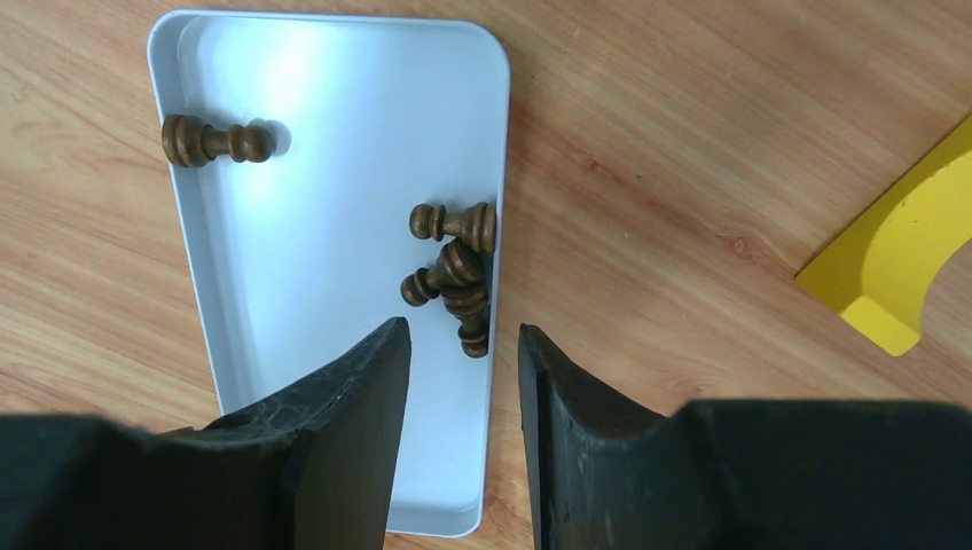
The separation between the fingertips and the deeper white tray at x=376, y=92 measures 7.5 cm.
